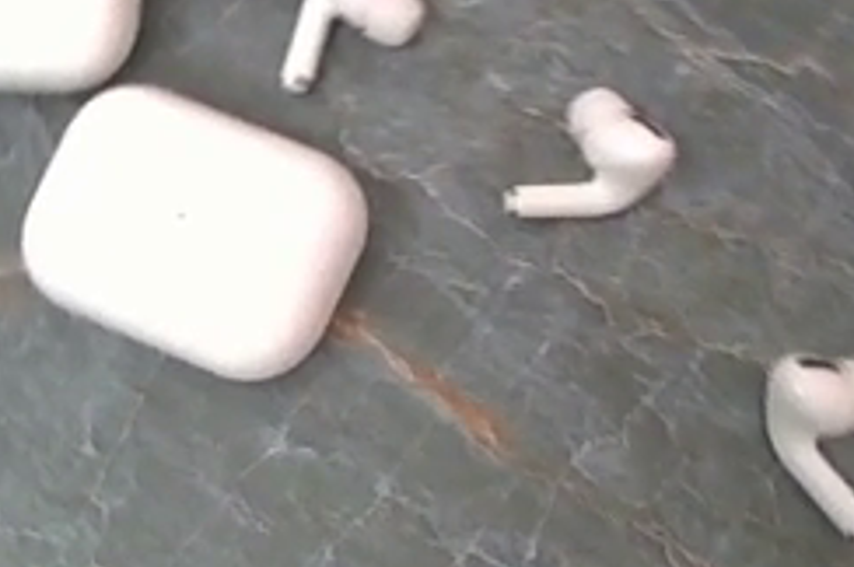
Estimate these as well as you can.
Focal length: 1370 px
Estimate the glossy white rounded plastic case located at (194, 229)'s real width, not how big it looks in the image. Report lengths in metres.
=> Close to 0.059 metres.
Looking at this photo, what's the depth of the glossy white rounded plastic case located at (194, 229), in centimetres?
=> The glossy white rounded plastic case located at (194, 229) sits about 24.7 centimetres away.
